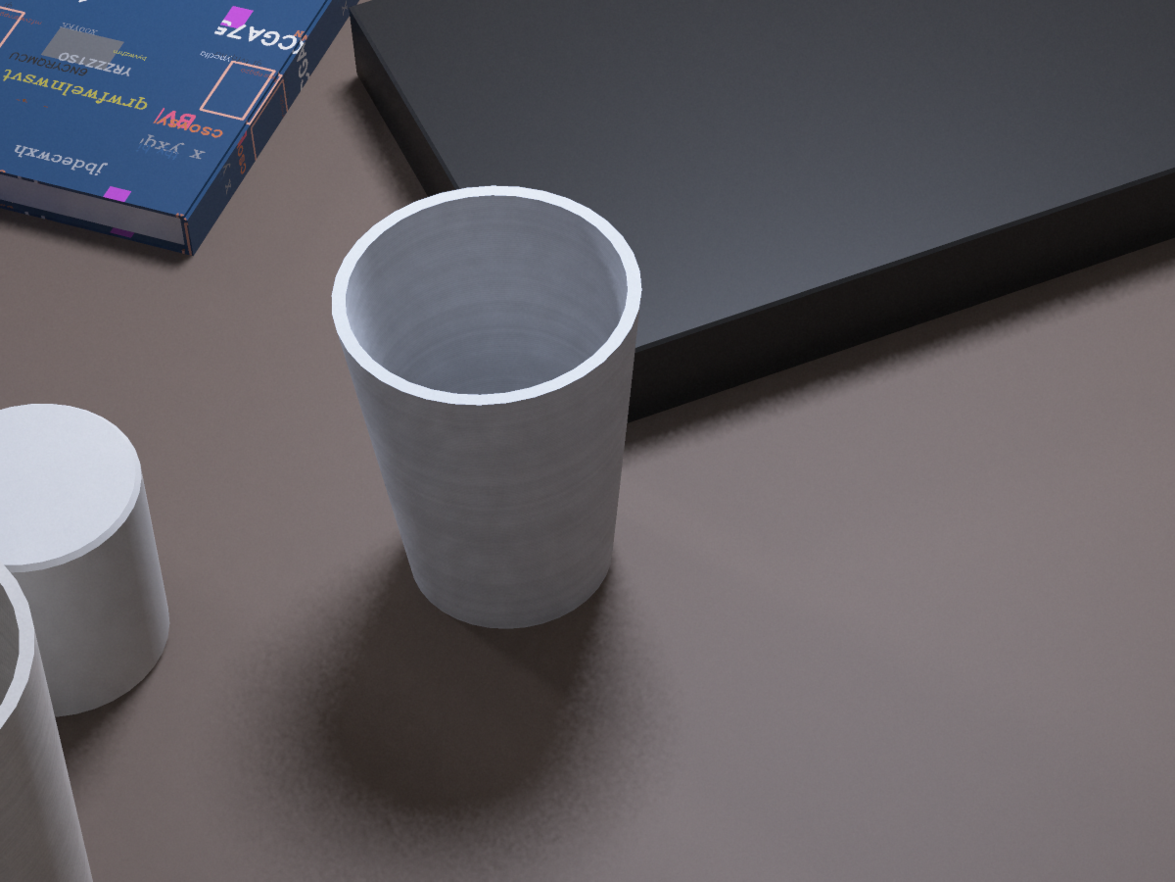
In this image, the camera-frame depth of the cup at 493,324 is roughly 0.901 meters.
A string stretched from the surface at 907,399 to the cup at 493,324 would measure 0.108 meters.
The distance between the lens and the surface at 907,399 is 0.945 meters.
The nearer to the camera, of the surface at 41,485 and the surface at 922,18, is the surface at 41,485.
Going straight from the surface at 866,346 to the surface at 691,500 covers 0.064 meters.
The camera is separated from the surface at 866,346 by 0.958 meters.
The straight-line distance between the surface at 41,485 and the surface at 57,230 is 0.145 meters.
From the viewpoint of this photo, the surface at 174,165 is 0.995 meters away.
